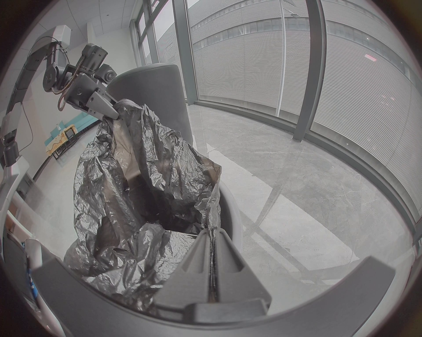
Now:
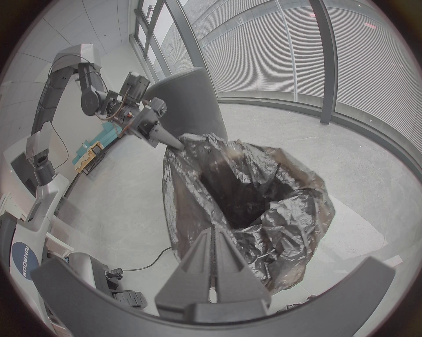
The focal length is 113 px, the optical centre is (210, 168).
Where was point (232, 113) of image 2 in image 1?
[207, 117]
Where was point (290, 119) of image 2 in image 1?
[262, 132]
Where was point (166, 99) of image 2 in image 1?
[127, 92]
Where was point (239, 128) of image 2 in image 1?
[210, 133]
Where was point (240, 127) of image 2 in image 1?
[211, 132]
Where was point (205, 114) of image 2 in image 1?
[166, 112]
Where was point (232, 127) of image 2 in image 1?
[203, 131]
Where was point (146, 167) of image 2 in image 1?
hidden
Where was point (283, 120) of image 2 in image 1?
[255, 132]
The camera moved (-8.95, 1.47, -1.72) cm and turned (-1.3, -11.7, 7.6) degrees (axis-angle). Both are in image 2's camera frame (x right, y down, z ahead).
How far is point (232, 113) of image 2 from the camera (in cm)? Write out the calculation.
Same point in image 1: (207, 117)
Lens distortion: small
Corrected for the turn = (207, 117) rotated by (1.3, 11.7, -7.6) degrees = (223, 113)
Shift in x = 223 - 232 = -9 px, too small to triangulate
Estimated depth ≈ 105.0 cm
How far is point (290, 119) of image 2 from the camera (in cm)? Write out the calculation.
Same point in image 1: (262, 132)
Lens distortion: too large to triangulate
Estimated depth ≈ 66.6 cm
